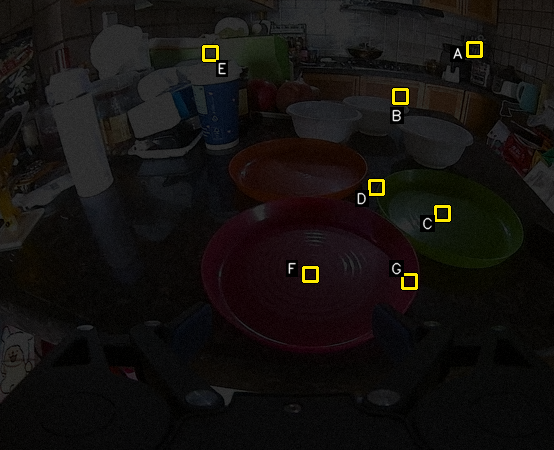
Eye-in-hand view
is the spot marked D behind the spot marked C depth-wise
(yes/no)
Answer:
Yes
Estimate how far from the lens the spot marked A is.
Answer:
2375 mm
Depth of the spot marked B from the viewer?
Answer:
2546 mm
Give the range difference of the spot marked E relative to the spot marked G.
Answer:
503 mm
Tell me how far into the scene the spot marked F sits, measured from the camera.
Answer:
285 mm
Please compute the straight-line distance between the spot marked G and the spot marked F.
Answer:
92 mm
